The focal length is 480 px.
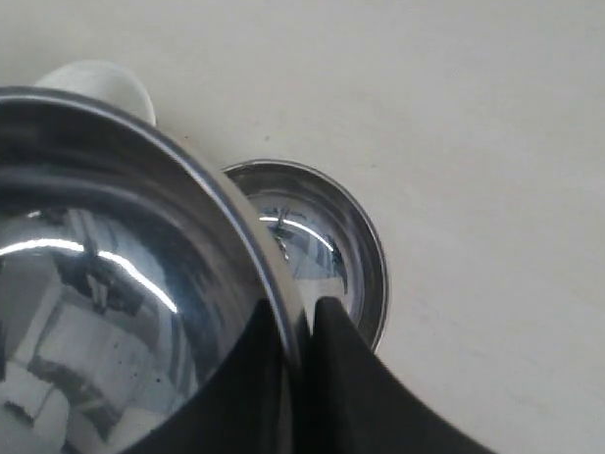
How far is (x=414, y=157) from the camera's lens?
0.311 metres

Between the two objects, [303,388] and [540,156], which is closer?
[303,388]

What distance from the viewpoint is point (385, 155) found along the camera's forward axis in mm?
317

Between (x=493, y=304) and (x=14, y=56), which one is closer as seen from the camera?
(x=493, y=304)

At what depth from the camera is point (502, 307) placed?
27.9cm

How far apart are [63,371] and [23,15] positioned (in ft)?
1.388

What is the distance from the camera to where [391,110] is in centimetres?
32.2

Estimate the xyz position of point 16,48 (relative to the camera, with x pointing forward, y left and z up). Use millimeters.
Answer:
(435, 259, 162)

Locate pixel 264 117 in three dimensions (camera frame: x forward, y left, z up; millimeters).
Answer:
(349, 28, 80)

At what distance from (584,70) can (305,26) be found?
0.616 ft

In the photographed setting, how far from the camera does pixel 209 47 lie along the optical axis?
37.5 cm

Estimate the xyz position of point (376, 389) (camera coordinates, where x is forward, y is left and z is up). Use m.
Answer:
(0.079, -0.012, -0.026)

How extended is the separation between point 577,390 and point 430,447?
9.57 inches

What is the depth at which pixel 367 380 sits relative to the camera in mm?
81

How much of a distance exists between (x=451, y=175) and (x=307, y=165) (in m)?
0.095

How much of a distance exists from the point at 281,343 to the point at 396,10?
30.8cm

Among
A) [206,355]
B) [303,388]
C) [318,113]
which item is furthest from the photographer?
[318,113]

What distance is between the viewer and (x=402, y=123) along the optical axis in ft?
1.044

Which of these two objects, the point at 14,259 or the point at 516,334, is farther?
the point at 516,334

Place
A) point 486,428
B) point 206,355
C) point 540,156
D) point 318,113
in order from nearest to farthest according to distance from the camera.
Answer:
point 206,355
point 486,428
point 540,156
point 318,113

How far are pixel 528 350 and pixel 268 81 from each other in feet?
0.802

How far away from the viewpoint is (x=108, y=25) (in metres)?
0.409

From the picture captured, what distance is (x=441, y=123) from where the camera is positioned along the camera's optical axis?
0.311 meters
